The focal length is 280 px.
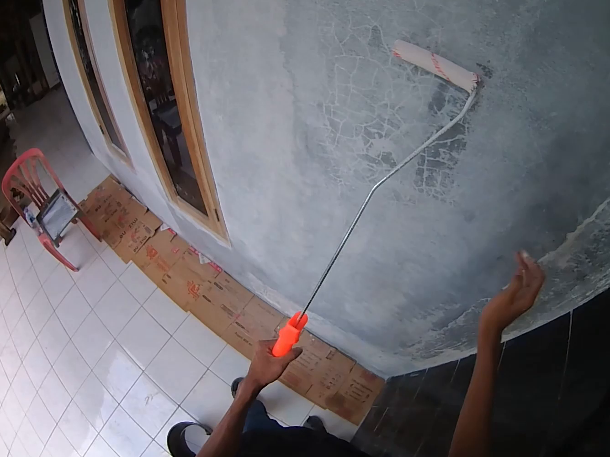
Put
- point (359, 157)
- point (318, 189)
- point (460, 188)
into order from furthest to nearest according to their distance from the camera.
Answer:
point (318, 189) > point (359, 157) > point (460, 188)

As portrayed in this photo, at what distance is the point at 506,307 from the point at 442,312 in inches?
15.63

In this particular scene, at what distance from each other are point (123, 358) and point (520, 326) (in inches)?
77.67

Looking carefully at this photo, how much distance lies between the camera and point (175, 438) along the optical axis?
1.026m

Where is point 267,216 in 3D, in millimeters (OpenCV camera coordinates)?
(-114, -37, 863)

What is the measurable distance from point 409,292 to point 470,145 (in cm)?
47.3

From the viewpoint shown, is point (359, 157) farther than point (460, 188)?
Yes

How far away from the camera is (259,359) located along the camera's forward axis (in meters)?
0.469

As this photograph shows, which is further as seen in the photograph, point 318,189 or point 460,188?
point 318,189

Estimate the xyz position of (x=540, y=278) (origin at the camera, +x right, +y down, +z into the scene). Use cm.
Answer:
(33.5, 7.1, 29.1)

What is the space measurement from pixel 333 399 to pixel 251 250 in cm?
95.3

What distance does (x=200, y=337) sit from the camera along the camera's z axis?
4.869 ft

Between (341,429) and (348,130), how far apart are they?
4.875ft

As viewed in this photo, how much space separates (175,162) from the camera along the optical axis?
2151mm

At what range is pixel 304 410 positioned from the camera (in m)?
1.286

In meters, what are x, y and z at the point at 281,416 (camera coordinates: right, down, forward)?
(-0.138, 0.988, 1.242)

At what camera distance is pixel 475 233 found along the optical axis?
44.9cm

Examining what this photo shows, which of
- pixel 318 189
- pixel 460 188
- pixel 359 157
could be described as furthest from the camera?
pixel 318 189

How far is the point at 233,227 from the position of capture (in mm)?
1119

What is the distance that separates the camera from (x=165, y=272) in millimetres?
1702

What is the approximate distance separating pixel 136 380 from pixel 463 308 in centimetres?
172.6

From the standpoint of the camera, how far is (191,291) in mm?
1623
